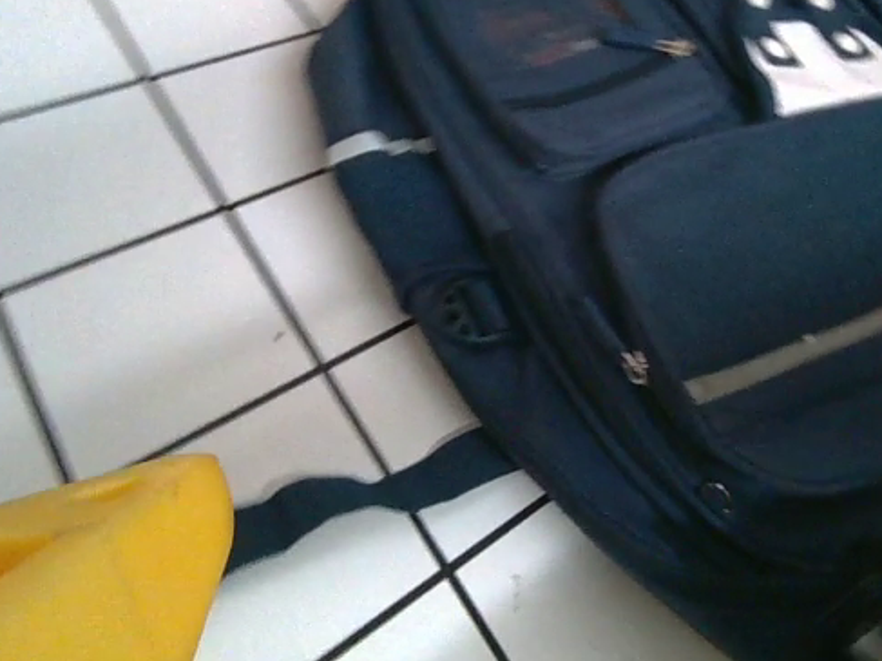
Prompt: Relative to the pack, is a leftward gripper move in the camera view a move away from or toward it?
Response: Away from.

Prompt: To group a napkin with the pack, which side of the photo, right or left, should it be placed on?
Response: Right.

